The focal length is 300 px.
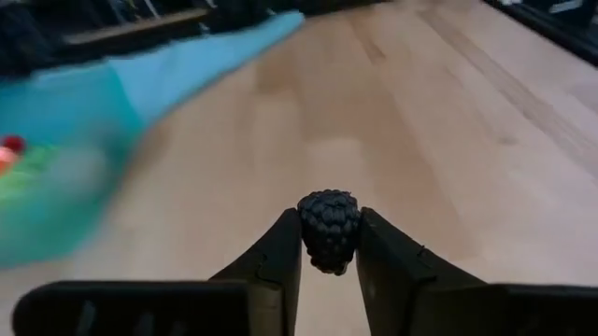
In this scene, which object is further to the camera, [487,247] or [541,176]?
[541,176]

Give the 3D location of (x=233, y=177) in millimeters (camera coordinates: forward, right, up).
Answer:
(257, -58, -6)

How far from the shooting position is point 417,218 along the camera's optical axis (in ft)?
0.657

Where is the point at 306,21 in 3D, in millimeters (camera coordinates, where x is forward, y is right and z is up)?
(468, 7, 232)

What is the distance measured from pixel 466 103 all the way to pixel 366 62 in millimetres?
126

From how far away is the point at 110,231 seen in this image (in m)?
0.239

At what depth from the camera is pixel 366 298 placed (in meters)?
0.089

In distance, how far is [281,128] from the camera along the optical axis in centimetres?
29.3

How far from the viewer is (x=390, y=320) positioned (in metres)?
0.073

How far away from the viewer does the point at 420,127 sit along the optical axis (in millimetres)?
261

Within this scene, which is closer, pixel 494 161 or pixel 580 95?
pixel 494 161

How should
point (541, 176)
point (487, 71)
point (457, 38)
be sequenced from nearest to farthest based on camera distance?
point (541, 176), point (487, 71), point (457, 38)

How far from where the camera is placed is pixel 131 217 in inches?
9.65

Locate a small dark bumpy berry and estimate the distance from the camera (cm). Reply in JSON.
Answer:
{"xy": [329, 231], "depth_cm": 9.4}

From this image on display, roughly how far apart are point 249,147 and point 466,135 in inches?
7.33

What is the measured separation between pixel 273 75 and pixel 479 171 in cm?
25.1

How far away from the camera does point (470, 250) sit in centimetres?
18.0

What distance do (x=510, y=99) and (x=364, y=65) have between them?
15.1 centimetres
